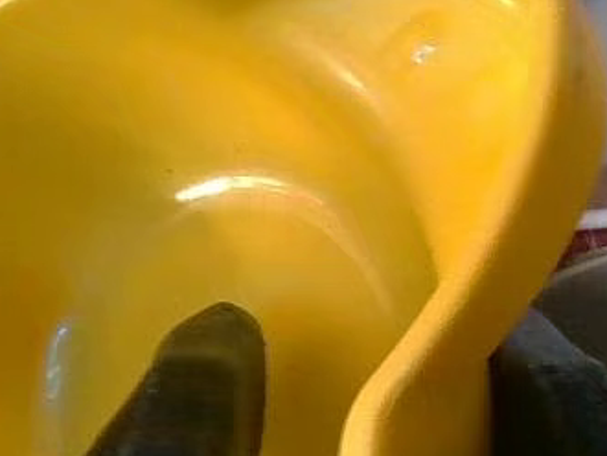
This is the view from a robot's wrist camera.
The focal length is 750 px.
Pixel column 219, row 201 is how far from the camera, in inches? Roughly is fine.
~5 in.
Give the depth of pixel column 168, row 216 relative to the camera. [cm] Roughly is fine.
~13 cm.
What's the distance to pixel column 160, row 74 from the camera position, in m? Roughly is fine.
~0.11 m.
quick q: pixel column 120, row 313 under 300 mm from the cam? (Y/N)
Y.
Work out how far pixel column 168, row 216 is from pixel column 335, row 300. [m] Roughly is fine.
~0.04 m.
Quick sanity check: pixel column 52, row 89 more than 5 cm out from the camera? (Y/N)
Y.
